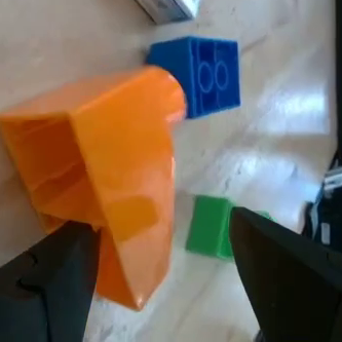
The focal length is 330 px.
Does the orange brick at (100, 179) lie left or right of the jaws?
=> left
